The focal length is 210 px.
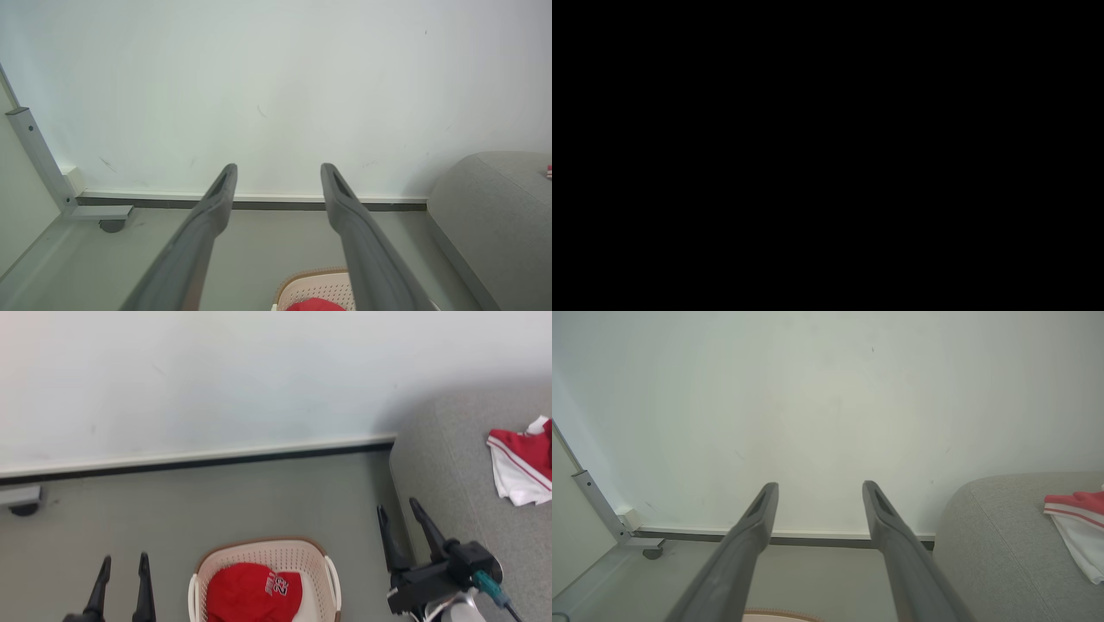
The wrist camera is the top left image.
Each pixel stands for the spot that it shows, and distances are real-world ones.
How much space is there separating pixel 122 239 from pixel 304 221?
0.561 m

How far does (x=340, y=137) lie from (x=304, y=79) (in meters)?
0.203

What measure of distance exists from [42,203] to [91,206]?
0.108m

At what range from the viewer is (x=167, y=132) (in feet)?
1.873

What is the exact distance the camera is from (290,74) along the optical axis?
51.9 cm

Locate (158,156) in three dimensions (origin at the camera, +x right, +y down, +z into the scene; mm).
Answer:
(-341, -27, 605)

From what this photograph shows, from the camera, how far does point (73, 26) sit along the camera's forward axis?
42.9 cm

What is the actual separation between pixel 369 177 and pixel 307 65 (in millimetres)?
424

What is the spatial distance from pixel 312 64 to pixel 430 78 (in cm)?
32.6

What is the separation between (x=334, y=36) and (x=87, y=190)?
82.8 centimetres

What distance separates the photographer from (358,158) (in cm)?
66.6

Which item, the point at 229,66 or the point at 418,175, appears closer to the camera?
the point at 229,66

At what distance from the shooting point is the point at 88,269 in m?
0.517

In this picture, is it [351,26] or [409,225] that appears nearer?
[351,26]

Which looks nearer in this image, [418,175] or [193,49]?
[193,49]

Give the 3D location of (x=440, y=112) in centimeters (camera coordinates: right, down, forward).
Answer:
(47.9, -15.6, 60.0)

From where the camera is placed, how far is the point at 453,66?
534 millimetres

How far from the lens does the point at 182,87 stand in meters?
0.517

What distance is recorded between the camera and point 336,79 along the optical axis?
53.4 centimetres

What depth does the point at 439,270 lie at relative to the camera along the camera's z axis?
1.951 ft

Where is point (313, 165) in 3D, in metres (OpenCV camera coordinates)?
(0.116, -0.002, 0.668)
